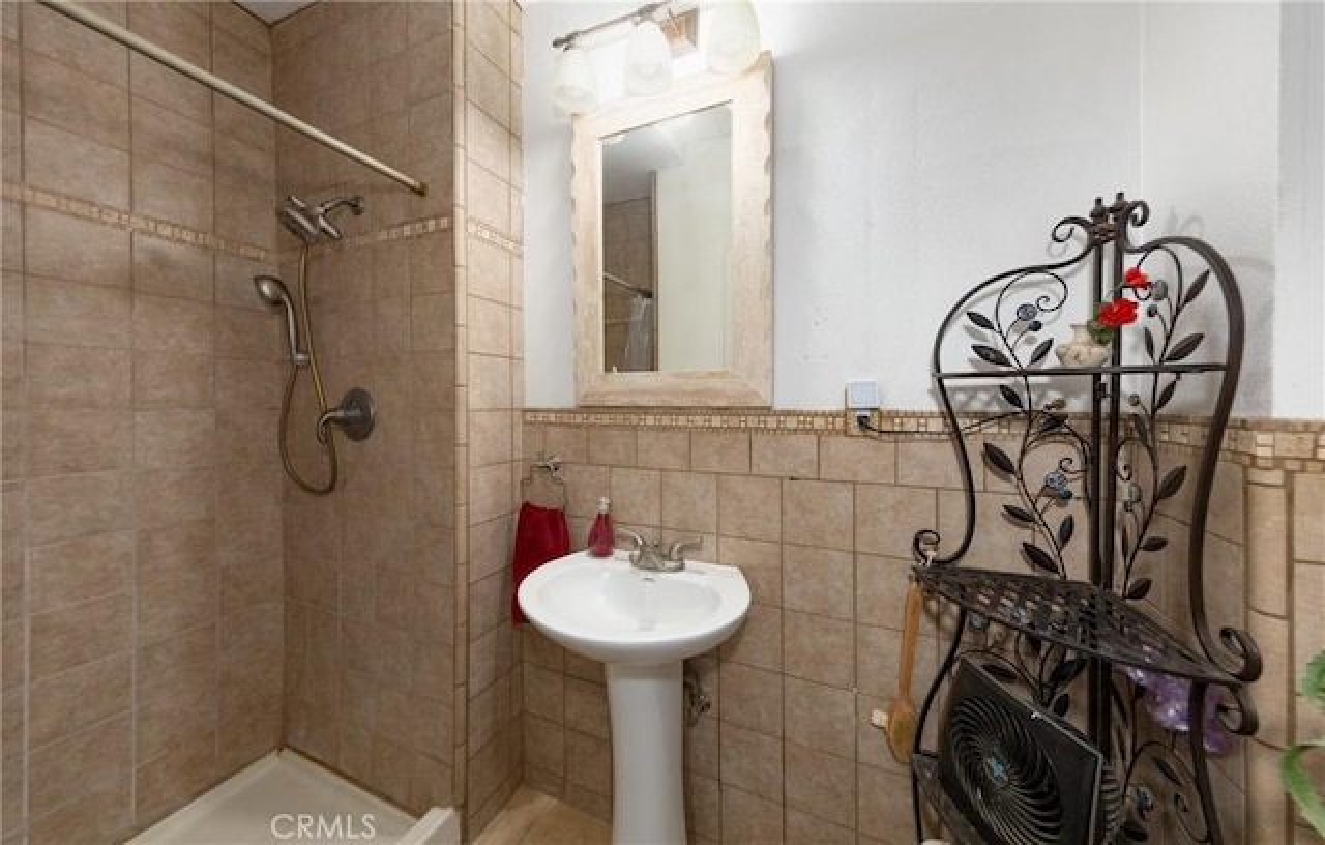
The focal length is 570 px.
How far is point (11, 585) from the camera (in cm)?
116.7
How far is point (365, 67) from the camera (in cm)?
143.1
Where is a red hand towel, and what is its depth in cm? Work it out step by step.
Location: (537, 545)
Edge pixels: (512, 618), (551, 508)
Span in the image = √((551 - 512)² + (618 - 508)²) = 117 px
Real span ≈ 28.6 cm
Distance from the camera = focal length × real span / span in the image = 570 × 28.6 / 117 = 139.3 cm
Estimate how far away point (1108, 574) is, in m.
1.001
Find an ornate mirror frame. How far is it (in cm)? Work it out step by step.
Location: (742, 245)
Edge pixels: (667, 402), (704, 75)
Span in the image = √((704 - 667)² + (402 - 75)²) = 329 px
Real span ≈ 72.6 cm
Distance from the camera = focal length × real span / span in the image = 570 × 72.6 / 329 = 125.8 cm
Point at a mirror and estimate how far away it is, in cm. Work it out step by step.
Location: (675, 245)
Edge pixels: (663, 402), (688, 79)
Span in the image = √((688 - 663)² + (402 - 79)²) = 324 px
Real span ≈ 75.4 cm
Distance from the camera = focal length × real span / span in the image = 570 × 75.4 / 324 = 132.6 cm
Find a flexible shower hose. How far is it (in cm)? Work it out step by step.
Location: (315, 388)
Edge pixels: (305, 245), (313, 493)
Span in the image = √((313 - 305)² + (493 - 245)²) = 248 px
Real span ≈ 65.1 cm
Distance from the camera = focal length × real span / span in the image = 570 × 65.1 / 248 = 149.6 cm
